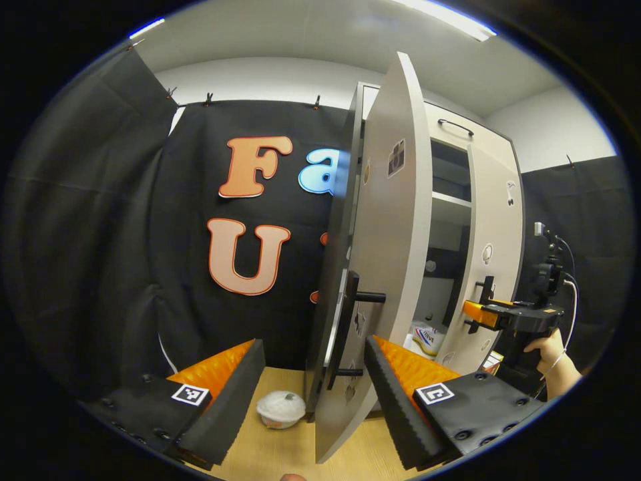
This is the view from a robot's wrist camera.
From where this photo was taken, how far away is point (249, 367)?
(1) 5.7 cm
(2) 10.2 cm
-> (2)
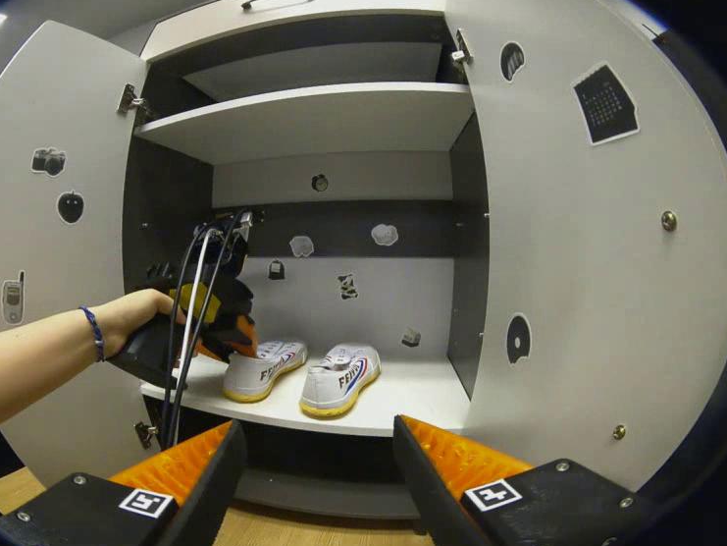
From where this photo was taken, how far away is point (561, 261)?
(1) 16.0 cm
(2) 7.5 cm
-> (1)
